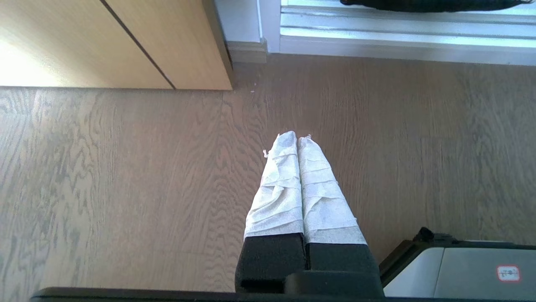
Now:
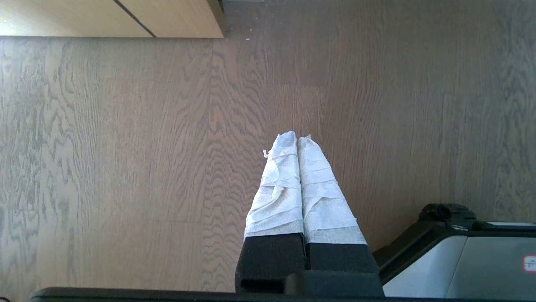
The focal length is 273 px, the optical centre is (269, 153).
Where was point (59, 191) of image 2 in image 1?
[72, 221]
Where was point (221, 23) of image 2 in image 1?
[231, 78]
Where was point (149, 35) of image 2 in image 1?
[170, 87]
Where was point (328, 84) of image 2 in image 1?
[320, 128]
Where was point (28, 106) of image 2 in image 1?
[58, 144]
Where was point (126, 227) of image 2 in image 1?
[132, 258]
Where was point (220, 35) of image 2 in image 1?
[229, 87]
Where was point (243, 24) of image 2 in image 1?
[248, 80]
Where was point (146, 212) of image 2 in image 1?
[153, 242]
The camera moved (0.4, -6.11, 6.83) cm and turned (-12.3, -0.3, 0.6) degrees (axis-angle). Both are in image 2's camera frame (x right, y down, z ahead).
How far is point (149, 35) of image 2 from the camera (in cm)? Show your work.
In image 1: (170, 87)
Lens distortion: small
Without the rotation = (170, 87) rotated by (12.3, 0.3, -0.6) degrees = (163, 22)
Parallax in x = 163 - 149 = 14 px
Pixels from centre = 163 - 269 = -106 px
Depth = (focal length × move right - pixels from centre × move ahead) / parallax = (273 × 0.4 - (-106) × 6.83) / 14 = (109.2 - (-723.98)) / 14 = 833.18 / 14 = 59.5 cm
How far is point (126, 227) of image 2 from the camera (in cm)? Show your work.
In image 1: (132, 258)
Lens distortion: small
Without the rotation = (132, 258) rotated by (12.3, 0.3, -0.6) degrees = (142, 196)
Parallax in y = 196 - 227 = -31 px
Pixels from centre = 196 - 153 = 43 px
Depth = (focal length × move down - pixels from centre × move ahead) / parallax = (273 × (-6.11) - 43 × 6.83) / (-31) = (-1668.03 - 293.69) / (-31) = -1961.72 / (-31) = 63.3 cm
